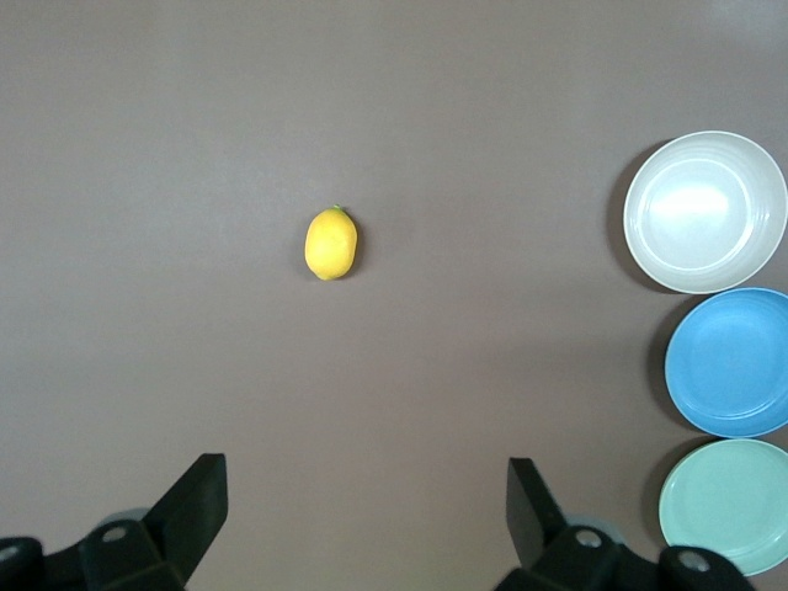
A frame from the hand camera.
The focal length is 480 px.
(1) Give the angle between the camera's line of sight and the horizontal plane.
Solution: 83°
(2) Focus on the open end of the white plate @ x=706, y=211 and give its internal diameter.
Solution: 7.2 inches
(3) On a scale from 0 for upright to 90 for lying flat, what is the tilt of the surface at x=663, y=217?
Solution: 89°
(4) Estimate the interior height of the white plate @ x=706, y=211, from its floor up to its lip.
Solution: 0.5 inches
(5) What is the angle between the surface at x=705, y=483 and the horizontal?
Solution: 1°
